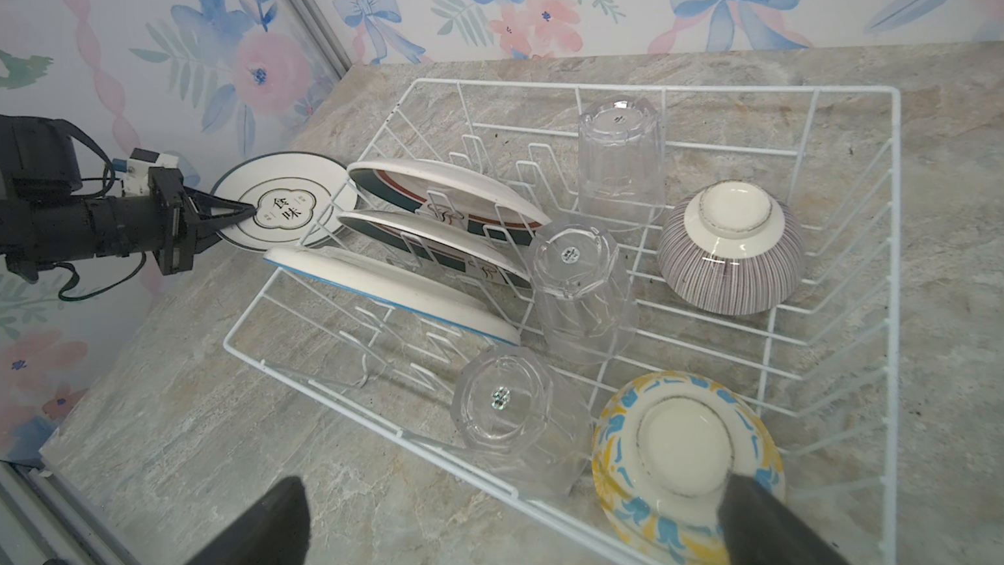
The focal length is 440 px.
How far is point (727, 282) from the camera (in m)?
0.32
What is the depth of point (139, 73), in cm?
60.6
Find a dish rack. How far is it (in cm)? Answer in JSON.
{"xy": [806, 357], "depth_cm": 33.4}
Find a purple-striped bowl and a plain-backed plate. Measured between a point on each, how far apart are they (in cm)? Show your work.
Purple-striped bowl: at (733, 248), depth ≈ 31.7 cm
Plain-backed plate: at (347, 271), depth ≈ 26.1 cm
Offset across the image ≈ 25.8 cm
Depth offset = 31.7 - 26.1 = 5.6 cm
Total distance = √(offset across the image² + depth offset²) = √(25.8² + 5.6²) = 26.4 cm
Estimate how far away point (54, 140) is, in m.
0.41
